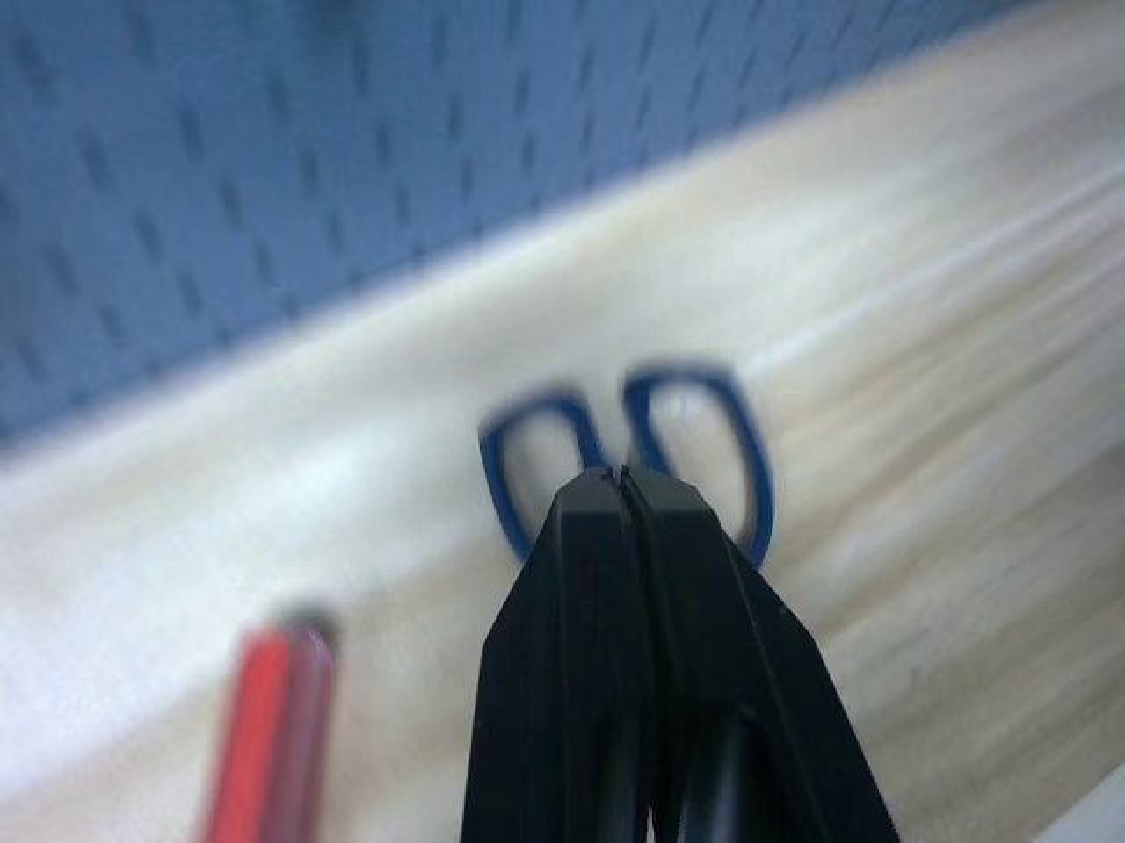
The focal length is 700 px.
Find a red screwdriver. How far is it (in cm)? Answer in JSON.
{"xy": [264, 738], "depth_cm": 17.2}
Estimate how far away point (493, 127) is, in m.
0.227
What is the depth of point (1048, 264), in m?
0.246
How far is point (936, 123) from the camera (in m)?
0.283
